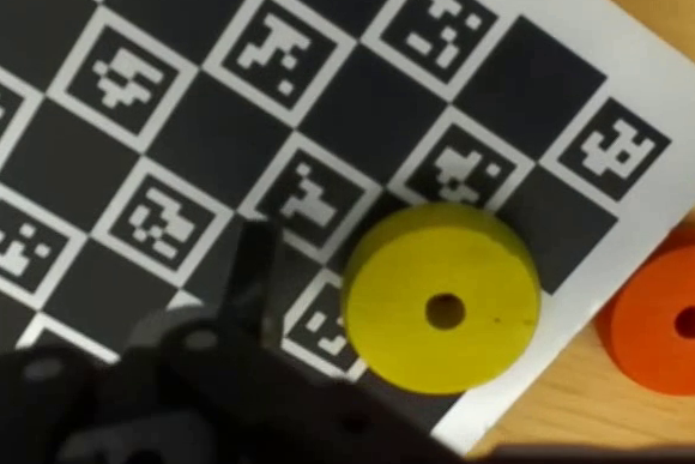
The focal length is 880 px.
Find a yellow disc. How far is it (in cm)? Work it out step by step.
Location: (440, 291)
Edges: (343, 299), (539, 299)
Apparent size = 539 − 343 = 196 px
True size ≈ 3.6 cm
Distance from the camera = focal length × true size ÷ apparent size = 880 × 3.6 ÷ 196 = 16.2 cm
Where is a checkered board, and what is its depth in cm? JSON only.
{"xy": [46, 1], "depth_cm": 15.0}
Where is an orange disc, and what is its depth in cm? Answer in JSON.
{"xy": [684, 349], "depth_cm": 18.3}
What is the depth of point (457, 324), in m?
0.164
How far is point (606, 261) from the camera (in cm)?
16.8
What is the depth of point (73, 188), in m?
0.163
